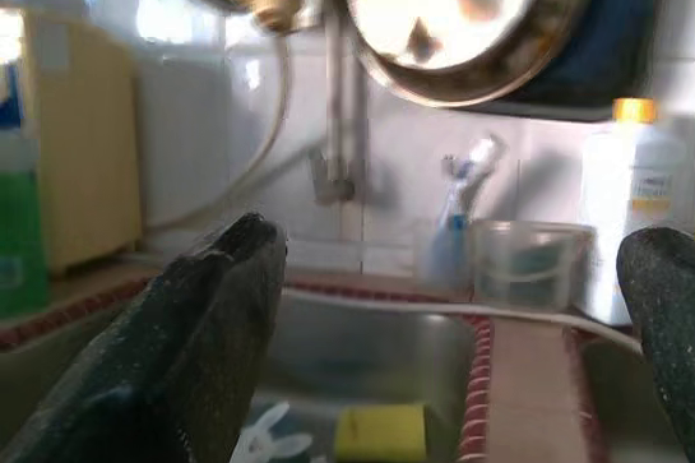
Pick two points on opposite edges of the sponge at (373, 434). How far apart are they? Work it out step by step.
Physical size ≈ 9.3 cm
Opposite edges: (336, 434), (425, 434)
Apparent size = 425 − 336 = 89 px
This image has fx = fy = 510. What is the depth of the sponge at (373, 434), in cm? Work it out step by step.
Distance from the camera = focal length × physical size ÷ apparent size = 510 × 9.3 ÷ 89 = 53.3 cm
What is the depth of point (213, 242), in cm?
7.9
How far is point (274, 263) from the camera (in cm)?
9.0
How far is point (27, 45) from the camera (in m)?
0.500
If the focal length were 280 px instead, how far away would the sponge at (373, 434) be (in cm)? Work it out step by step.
Distance from the camera = focal length × physical size ÷ apparent size = 280 × 9.3 ÷ 89 = 29.3 cm
